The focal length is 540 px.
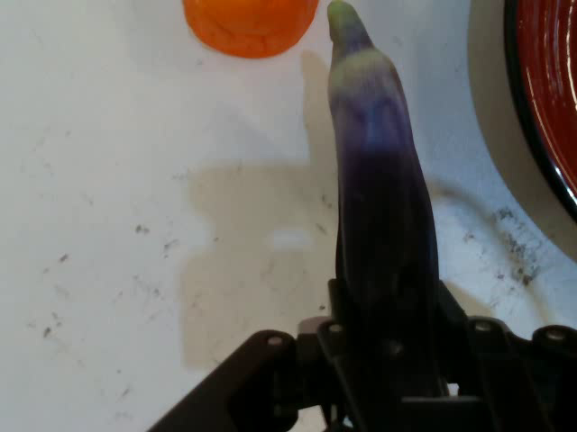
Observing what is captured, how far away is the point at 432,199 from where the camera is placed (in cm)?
24.4

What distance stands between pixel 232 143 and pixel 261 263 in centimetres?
5.9

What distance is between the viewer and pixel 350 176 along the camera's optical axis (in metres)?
0.165

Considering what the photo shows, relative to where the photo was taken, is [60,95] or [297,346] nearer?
[297,346]

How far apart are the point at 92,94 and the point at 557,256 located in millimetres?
228

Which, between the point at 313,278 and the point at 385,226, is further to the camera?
the point at 313,278

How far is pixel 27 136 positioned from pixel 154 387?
139mm

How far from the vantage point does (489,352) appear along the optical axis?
118 millimetres

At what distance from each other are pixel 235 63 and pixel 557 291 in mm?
177

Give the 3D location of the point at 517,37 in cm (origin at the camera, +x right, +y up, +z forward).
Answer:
(8.7, 6.8, 20.8)

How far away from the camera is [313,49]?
0.837ft

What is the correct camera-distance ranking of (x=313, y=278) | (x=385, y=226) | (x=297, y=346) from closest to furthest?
1. (x=297, y=346)
2. (x=385, y=226)
3. (x=313, y=278)

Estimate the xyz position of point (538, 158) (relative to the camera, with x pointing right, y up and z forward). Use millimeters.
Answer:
(93, 21, 206)

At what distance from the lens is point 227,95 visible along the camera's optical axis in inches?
10.23

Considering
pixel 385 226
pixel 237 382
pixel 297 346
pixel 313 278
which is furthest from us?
pixel 313 278

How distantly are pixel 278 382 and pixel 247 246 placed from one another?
5.22 inches

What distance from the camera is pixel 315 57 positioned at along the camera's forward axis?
25.5cm

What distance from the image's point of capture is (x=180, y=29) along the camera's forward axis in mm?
264

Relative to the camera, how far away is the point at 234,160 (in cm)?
25.8

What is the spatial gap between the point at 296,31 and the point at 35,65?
133mm

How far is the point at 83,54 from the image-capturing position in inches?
10.64

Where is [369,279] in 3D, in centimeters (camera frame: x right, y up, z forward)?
(2.3, -1.9, 16.0)

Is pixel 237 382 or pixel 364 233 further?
pixel 364 233
